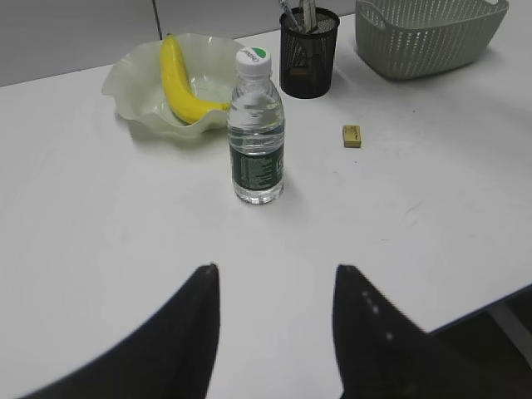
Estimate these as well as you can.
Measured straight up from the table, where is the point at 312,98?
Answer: Its height is 0.0 inches.
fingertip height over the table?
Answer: The drop is 9.3 inches.
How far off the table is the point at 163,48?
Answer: Its height is 2.0 inches.
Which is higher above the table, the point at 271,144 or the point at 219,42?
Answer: The point at 271,144 is higher.
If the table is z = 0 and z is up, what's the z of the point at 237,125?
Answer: It's 4.4 inches up.
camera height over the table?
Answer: It's 13.7 inches up.
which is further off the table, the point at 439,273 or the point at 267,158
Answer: It's the point at 267,158.
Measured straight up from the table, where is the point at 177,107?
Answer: It's 1.0 inches up.
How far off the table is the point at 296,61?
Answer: Its height is 2.2 inches.
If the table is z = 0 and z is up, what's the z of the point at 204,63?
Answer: It's 0.9 inches up.
